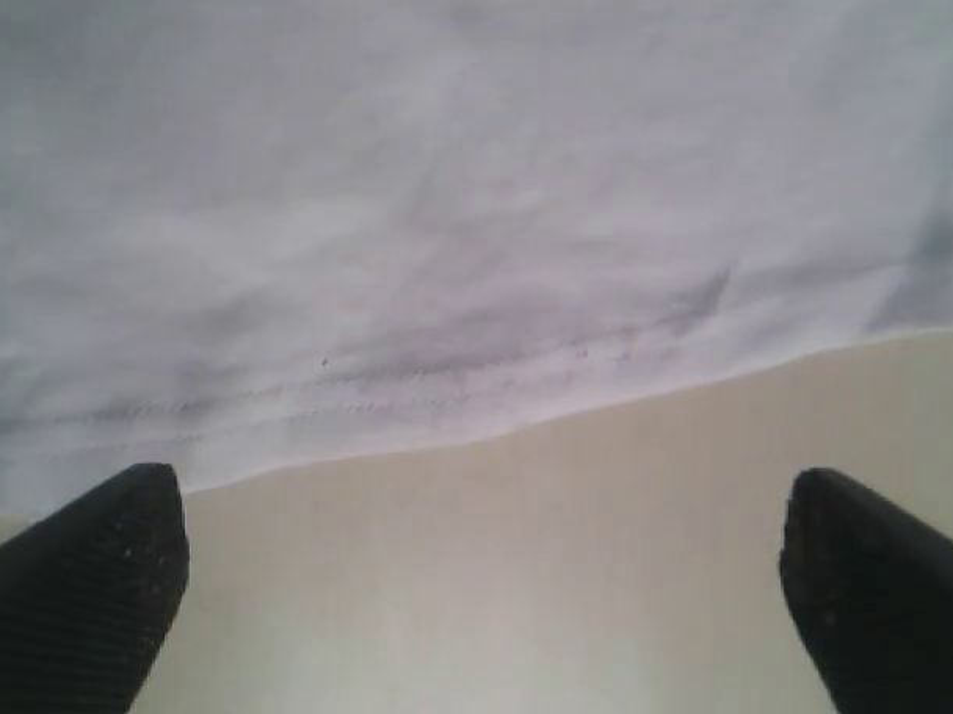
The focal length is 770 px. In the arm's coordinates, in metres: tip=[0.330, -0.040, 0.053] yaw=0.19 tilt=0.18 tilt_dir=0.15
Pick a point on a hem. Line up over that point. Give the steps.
Hem: at (378, 407)
Where the gripper would land: (425, 331)
Error right in the image ~ -0.012 m
Error up in the image ~ -0.019 m
Image right, in the arm's axes = (cos(yaw), sin(yaw)) = (cos(0.19), sin(0.19)) = (0.982, 0.189)
Image up, in the arm's axes = (-sin(yaw), cos(yaw)) = (-0.189, 0.982)
Move = error right * image right + error up * image up = -0.012 * (0.982, 0.189) + (-0.019) * (-0.189, 0.982) = (-0.008, -0.021) m
Goal = tip + move = (0.330, -0.040) + (-0.008, -0.021) = (0.322, -0.061) m
Length of the move = sqrt((-0.008)**2 + (-0.021)**2) = 0.022 m
Lined up before the move (within 0.02 m)? 0.022 >= 0.02, so no
